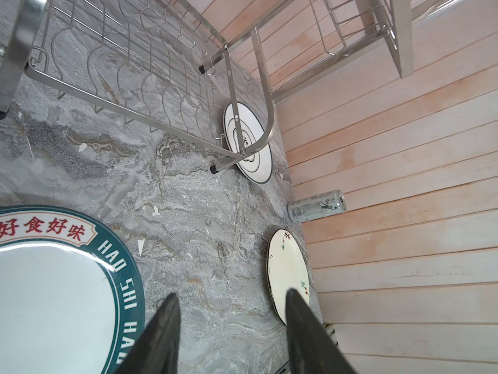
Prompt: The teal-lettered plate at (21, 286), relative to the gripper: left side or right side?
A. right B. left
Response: B

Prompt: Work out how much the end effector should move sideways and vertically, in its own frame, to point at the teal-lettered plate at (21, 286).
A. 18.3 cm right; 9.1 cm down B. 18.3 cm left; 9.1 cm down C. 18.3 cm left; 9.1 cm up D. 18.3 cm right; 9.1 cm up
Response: B

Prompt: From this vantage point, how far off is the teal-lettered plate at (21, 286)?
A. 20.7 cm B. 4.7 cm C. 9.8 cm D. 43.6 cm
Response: A

